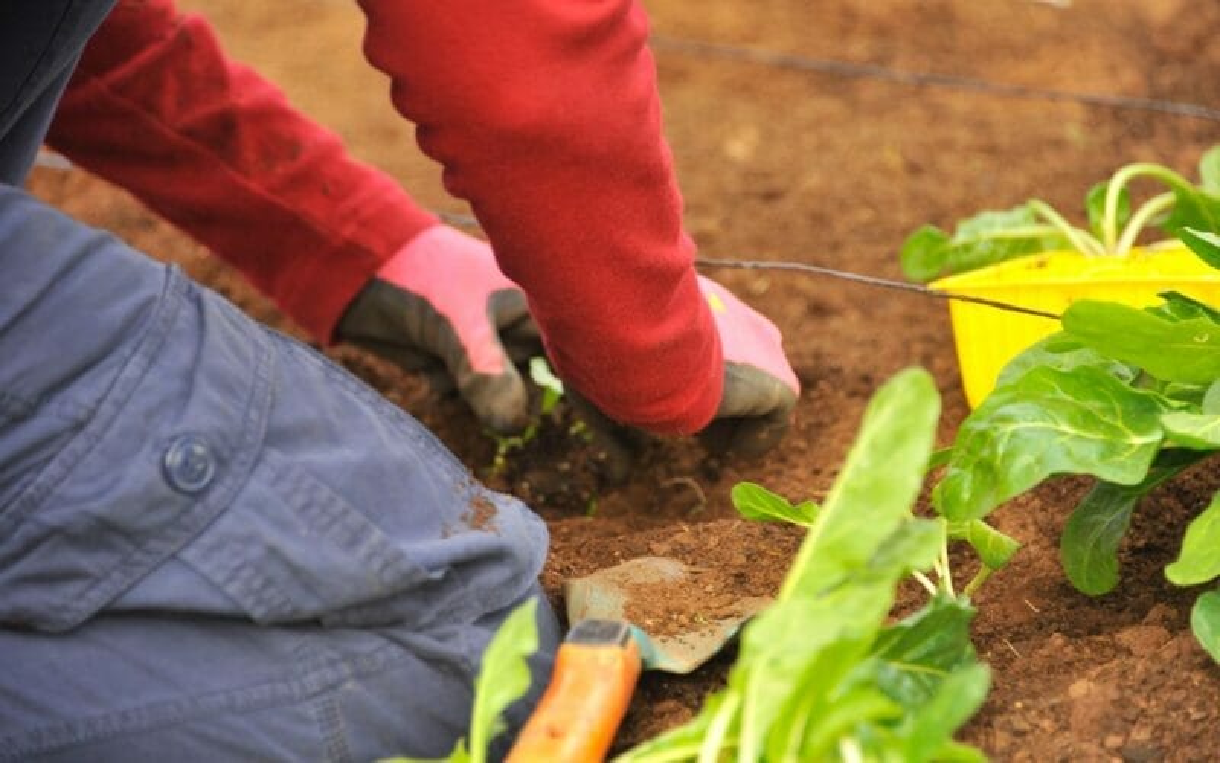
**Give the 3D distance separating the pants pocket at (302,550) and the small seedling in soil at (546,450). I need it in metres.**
0.57

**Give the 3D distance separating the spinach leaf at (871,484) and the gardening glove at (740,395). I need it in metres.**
0.42

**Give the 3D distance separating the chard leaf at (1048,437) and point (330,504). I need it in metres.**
0.42

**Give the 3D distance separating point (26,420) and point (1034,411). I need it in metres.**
0.58

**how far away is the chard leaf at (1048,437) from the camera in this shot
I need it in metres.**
1.42

